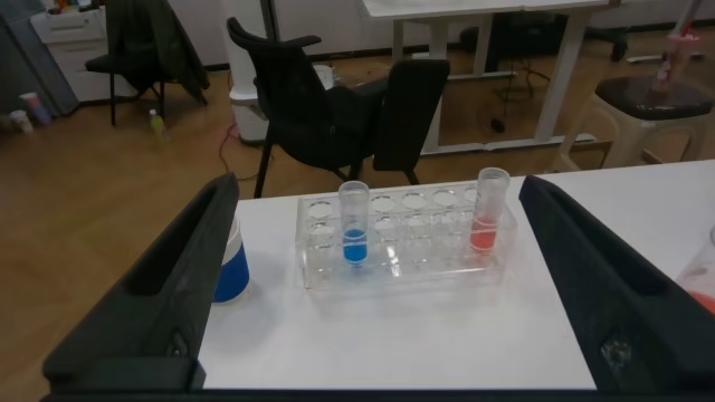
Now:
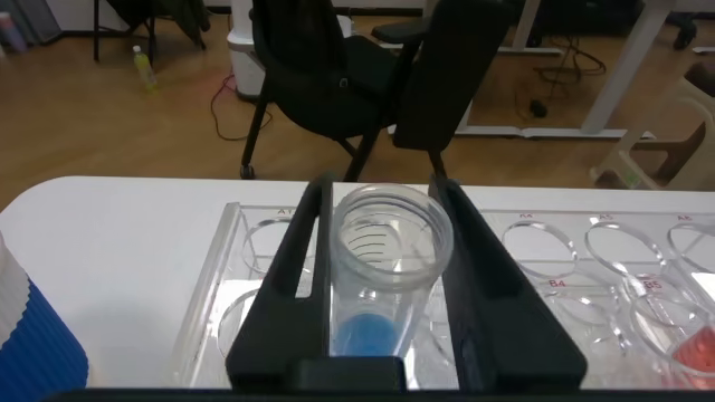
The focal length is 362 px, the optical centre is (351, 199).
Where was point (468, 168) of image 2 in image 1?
[443, 180]
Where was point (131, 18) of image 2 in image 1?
[140, 85]
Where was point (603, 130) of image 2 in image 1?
[552, 137]
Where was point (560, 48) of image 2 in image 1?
[514, 70]
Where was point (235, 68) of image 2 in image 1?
[237, 119]
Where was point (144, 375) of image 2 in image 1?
[270, 272]
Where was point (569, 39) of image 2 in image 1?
[521, 62]
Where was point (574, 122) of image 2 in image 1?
[529, 133]
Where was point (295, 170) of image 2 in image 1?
hidden
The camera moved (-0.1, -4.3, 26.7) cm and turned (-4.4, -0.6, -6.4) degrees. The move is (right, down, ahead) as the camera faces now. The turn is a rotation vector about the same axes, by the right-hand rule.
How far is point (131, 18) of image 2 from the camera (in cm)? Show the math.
Match in image 1: (140, 85)
Lens distortion: small
Corrected for the turn = (140, 85) rotated by (4.4, 0.6, 6.4) degrees = (155, 31)
Disparity in x = 155 − 131 = 24 px
Pixels from centre = 155 − 351 = -196 px
Depth = (focal length × move right − pixels from centre × move ahead) ÷ disparity = (362 × (-0.1) − (-196) × 26.7) ÷ 24 = (-36.2 − (-5233.2)) ÷ 24 = 5197 ÷ 24 = 216.5 cm
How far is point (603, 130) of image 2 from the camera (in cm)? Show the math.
Match in image 1: (552, 137)
Lens distortion: small
Corrected for the turn = (552, 137) rotated by (4.4, 0.6, 6.4) degrees = (567, 131)
Disparity in x = 567 − 603 = -36 px
Pixels from centre = 567 − 351 = 216 px
Depth = (focal length × move right − pixels from centre × move ahead) ÷ disparity = (362 × (-0.1) − 216 × 26.7) ÷ (-36) = (-36.2 − 5767.2) ÷ (-36) = -5803.4 ÷ (-36) = 161.2 cm
